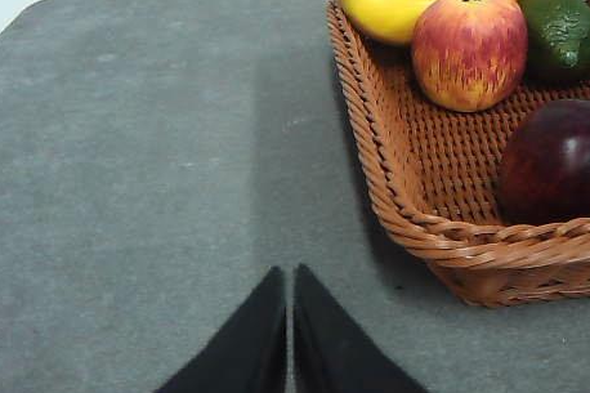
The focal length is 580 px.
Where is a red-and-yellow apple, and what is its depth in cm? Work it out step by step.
Pixel: (469, 50)
Edges: (412, 56), (527, 47)
Span in pixels = sqrt((527 - 412)^2 + (56 - 47)^2) = 115 px
True span: about 6.7 cm
Depth = focal length * true span / span in pixels = 580 * 6.7 / 115 = 33.8 cm
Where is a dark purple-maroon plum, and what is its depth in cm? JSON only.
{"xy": [575, 161], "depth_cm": 24.5}
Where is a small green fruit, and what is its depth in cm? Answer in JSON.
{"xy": [562, 31], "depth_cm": 35.7}
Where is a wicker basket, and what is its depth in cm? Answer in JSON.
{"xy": [512, 251], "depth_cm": 20.4}
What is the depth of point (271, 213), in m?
0.32
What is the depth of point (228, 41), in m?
0.53
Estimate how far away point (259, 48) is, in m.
0.52
